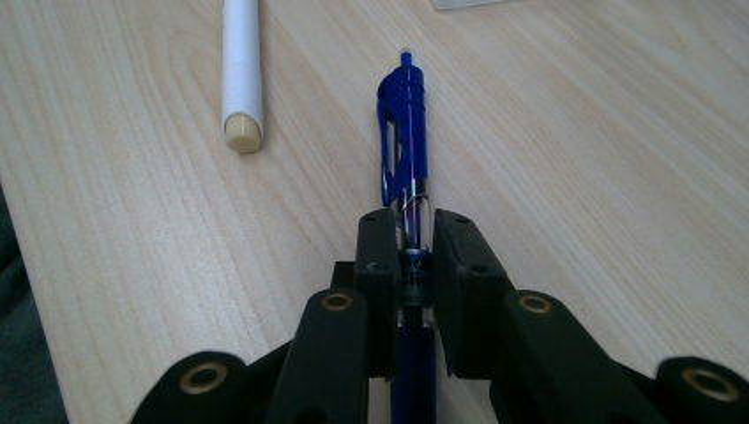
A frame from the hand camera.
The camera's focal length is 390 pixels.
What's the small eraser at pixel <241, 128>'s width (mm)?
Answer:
11 mm
